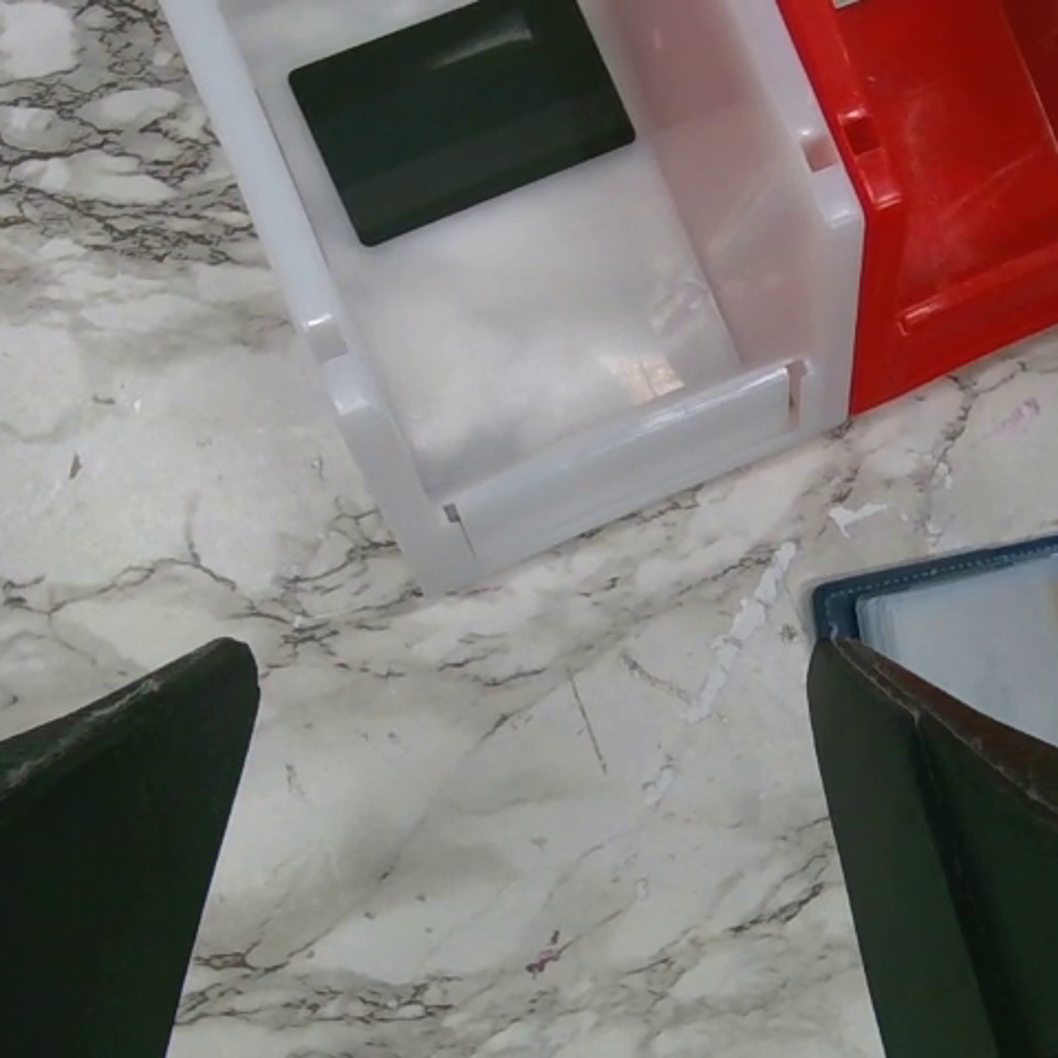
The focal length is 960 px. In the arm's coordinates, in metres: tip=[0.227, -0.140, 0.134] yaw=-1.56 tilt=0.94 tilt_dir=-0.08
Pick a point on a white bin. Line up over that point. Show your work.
White bin: at (611, 441)
Spot straight below the gripper: (501, 633)
Error right in the picture: about 0.025 m
Error up in the picture: about 0.047 m
Picture right, in the arm's axes = (cos(yaw), sin(yaw)) = (cos(-1.56), sin(-1.56)) = (0.011, -1.000)
Picture up, in the arm's axes = (-sin(yaw), cos(yaw)) = (1.000, 0.011)
Move = error right * picture right + error up * picture up = 0.025 * (0.011, -1.000) + 0.047 * (1.000, 0.011) = (0.047, -0.024) m
Goal = tip + move = (0.227, -0.140) + (0.047, -0.024) = (0.274, -0.164) m
Distance to move = sqrt(0.047^2 + (-0.024)^2) = 0.053 m
Lined up before moving (within 0.02 m)? 0.053 >= 0.02, so no
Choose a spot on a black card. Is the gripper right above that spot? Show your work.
Black card: at (461, 113)
Spot straight below the gripper: (501, 633)
Error right in the picture: about -0.011 m
Error up in the picture: about 0.146 m
Picture right, in the arm's axes = (cos(yaw), sin(yaw)) = (cos(-1.56), sin(-1.56)) = (0.011, -1.000)
Picture up, in the arm's axes = (-sin(yaw), cos(yaw)) = (1.000, 0.011)
Move = error right * picture right + error up * picture up = -0.011 * (0.011, -1.000) + 0.146 * (1.000, 0.011) = (0.146, 0.013) m
Goal = tip + move = (0.227, -0.140) + (0.146, 0.013) = (0.373, -0.127) m
Distance to move = sqrt(0.146^2 + 0.013^2) = 0.147 m
Lined up (within 0.02 m)? 0.147 >= 0.02, so no
